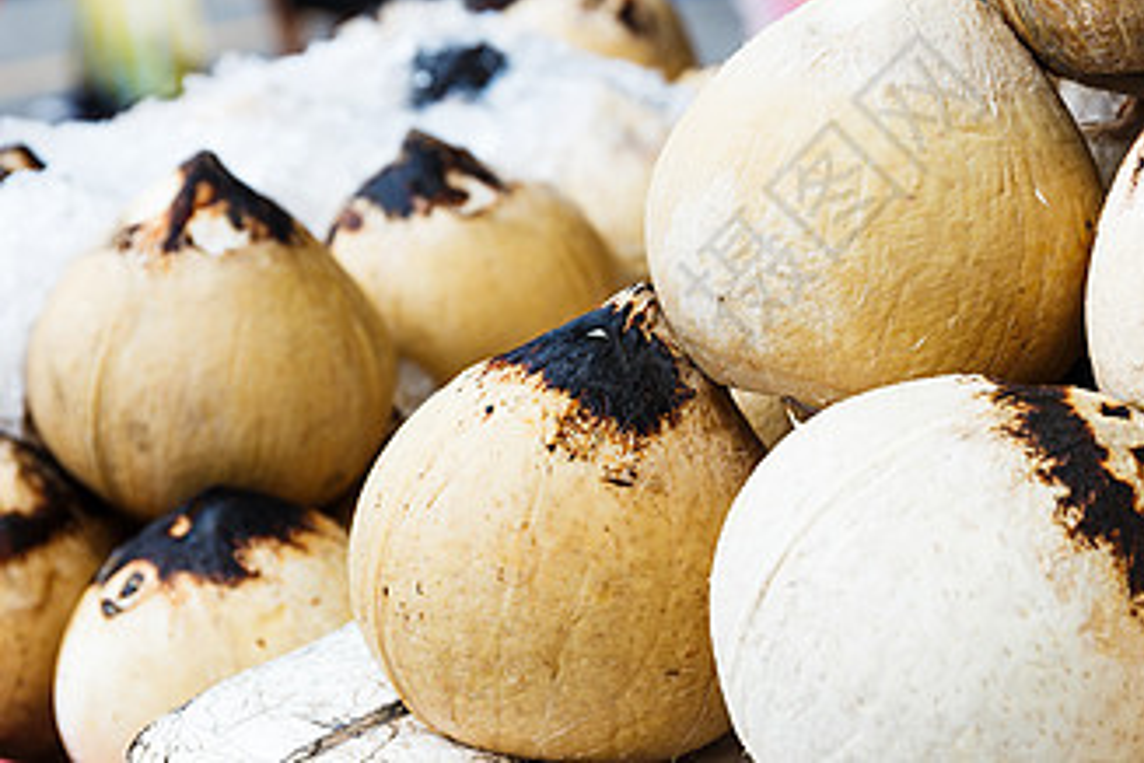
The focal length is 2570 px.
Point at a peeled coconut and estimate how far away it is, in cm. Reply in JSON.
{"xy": [876, 194], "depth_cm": 65.0}
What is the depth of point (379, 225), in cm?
89.4
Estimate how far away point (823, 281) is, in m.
0.652
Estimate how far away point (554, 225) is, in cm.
91.1
